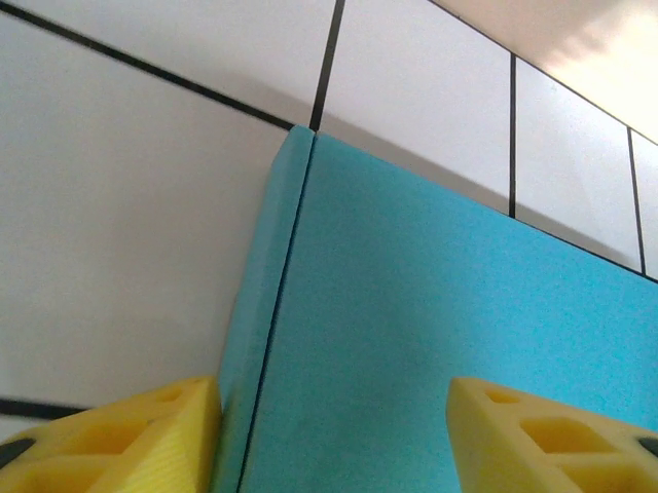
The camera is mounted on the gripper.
Prompt: Estimate the true distance between the point at (370, 334) and the point at (522, 446). Tell me briefly.
Response: Just about 0.045 metres.

Prompt: depth from camera for the point at (370, 334)
Tell me briefly.
Response: Close to 0.102 metres.

Prompt: How long would a straight line from the point at (175, 176) to the point at (182, 91) be? Tell me briefly.
Response: Approximately 0.029 metres.

Prompt: Which of these is closer to the viewer: the point at (40, 391) or the point at (108, 426)? Tell me briefly.
Response: That would be the point at (108, 426).

Prompt: Quick one: the point at (182, 91) or the point at (522, 446), which is farther out from the camera? Tell me briefly.
Response: The point at (182, 91) is deeper.

Prompt: What is the Euclidean distance between the point at (108, 426) and the point at (263, 413)? Tell me briefly.
Response: About 0.030 metres apart.

